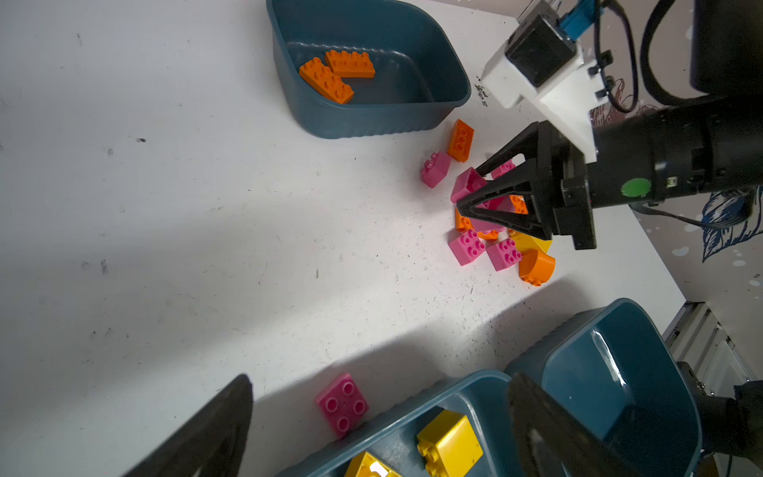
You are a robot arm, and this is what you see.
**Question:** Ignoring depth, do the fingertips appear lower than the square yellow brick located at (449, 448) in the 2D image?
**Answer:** No.

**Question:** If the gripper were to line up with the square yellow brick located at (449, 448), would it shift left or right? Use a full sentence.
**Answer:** The side of the gripper that the square yellow brick located at (449, 448) is on is the right.

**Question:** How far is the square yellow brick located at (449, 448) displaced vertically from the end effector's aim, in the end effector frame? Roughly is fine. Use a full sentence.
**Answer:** The gripper-frame vertical offset from the gripper line to the square yellow brick located at (449, 448) comes out to 0.16 m down.

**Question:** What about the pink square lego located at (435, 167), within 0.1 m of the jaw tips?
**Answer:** no

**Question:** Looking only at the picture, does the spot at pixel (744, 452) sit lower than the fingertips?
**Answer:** Yes.

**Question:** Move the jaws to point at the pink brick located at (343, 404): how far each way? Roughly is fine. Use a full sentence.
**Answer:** Pointing the fingers straight at the pink brick located at (343, 404) calls for a shift of 0.03 m to the left and 0.12 m down.

